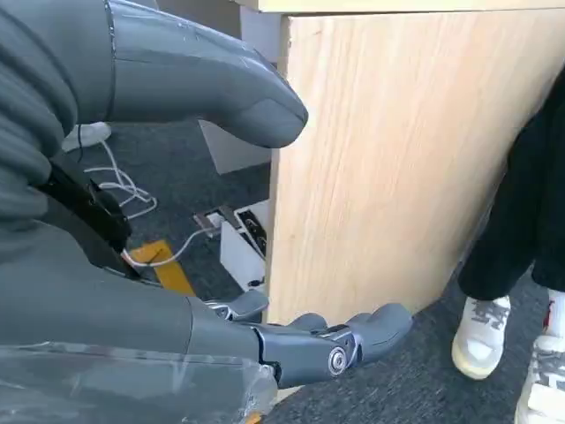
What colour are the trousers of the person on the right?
The trousers are black.

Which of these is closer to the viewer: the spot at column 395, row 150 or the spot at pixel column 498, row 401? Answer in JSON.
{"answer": "spot at column 395, row 150"}

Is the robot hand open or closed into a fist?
The robot hand is open, with its thumb apart from its fingers.

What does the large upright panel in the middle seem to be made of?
Light-coloured wood

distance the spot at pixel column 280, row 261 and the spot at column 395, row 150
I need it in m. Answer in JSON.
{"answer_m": 0.200}

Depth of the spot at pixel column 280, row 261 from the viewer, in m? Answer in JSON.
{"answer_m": 0.468}

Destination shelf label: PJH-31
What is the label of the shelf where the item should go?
The item should go to the shelf labelled PJH-31.

